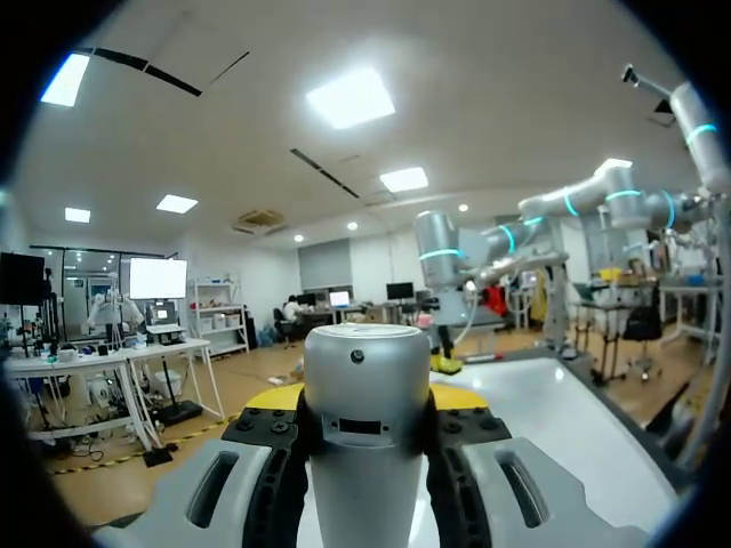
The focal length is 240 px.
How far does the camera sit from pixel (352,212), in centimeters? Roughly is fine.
443
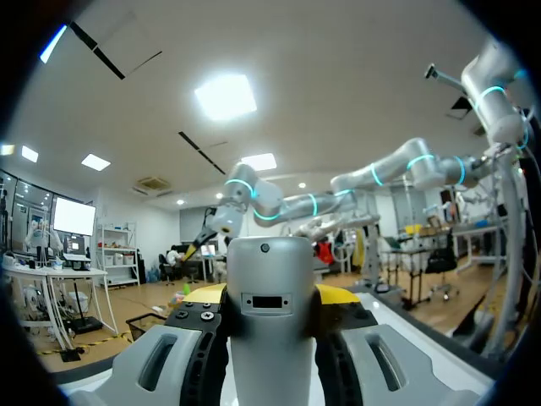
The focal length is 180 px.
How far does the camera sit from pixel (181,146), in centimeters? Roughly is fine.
253
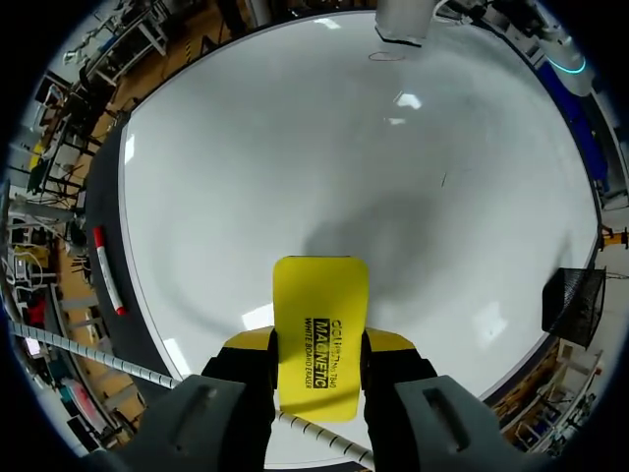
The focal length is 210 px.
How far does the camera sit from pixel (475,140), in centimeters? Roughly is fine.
15
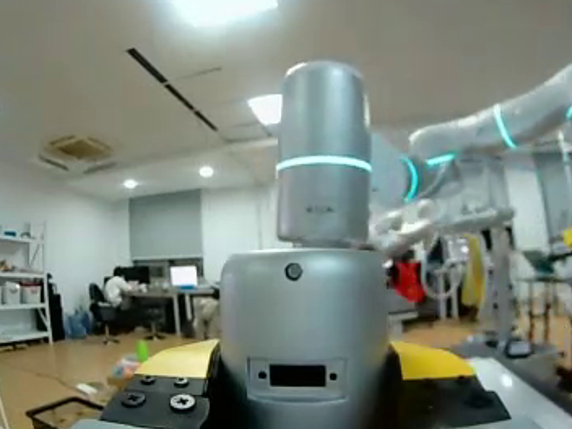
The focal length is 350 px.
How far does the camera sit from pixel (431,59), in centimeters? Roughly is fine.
262
